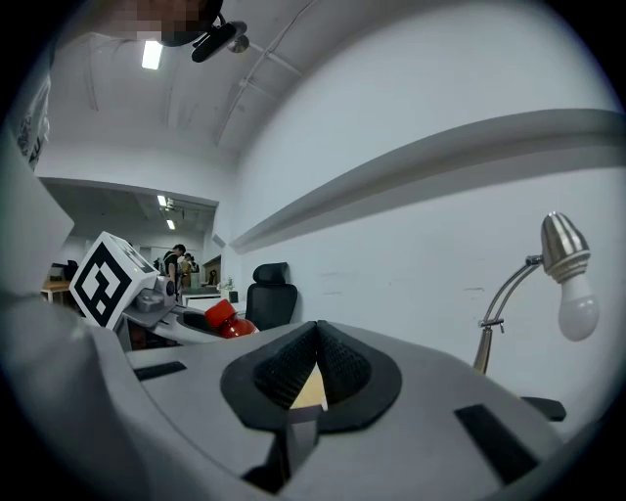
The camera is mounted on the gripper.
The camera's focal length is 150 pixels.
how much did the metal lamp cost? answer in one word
unknown
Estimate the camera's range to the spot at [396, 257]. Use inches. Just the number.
22.5
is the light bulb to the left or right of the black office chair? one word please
right
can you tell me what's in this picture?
a fisheye view past a gripper's black ridged fingers into a white-walled office, with a lamp, a black chair, a cube with a black and white marker, something red and a few people in the background.
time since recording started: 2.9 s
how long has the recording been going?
it's been going for 2.9 s.
